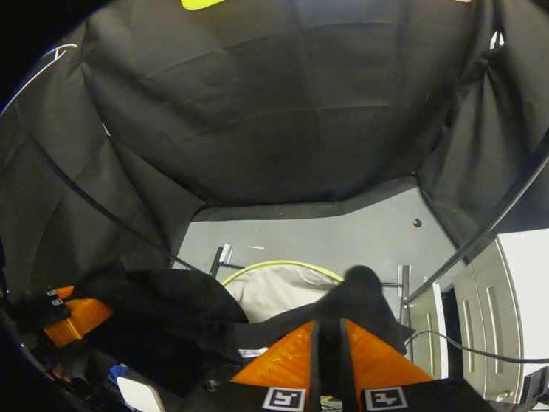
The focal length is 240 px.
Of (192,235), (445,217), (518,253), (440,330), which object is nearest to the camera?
(518,253)

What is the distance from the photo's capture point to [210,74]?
67.6 centimetres

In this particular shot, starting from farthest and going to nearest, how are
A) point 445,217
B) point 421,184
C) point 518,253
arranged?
point 421,184 → point 445,217 → point 518,253

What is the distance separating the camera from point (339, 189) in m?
1.064

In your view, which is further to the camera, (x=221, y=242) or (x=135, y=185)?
(x=221, y=242)

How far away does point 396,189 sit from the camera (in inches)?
41.28

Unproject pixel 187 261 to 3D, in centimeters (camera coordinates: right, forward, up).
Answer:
(-46.7, 114.4, -31.0)

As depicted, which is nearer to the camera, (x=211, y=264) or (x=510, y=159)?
(x=510, y=159)

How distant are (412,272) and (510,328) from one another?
64.1cm

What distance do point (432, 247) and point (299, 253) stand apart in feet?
1.908

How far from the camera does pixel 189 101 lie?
2.454 feet

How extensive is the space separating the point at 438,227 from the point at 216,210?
1.124 metres

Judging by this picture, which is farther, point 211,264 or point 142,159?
point 211,264

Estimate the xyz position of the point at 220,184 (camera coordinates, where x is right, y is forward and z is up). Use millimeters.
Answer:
(-251, 1062, 114)

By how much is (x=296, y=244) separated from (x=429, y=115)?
2.783 feet

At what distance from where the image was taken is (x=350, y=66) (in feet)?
2.012

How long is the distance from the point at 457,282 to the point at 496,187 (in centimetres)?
52.9

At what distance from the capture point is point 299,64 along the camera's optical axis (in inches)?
24.93

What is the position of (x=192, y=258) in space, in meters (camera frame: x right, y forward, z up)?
(-0.432, 1.147, -0.289)

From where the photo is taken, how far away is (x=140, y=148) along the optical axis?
2.917 ft

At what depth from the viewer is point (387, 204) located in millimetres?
1029

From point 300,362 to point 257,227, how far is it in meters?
1.077

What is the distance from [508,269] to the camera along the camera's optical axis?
229mm
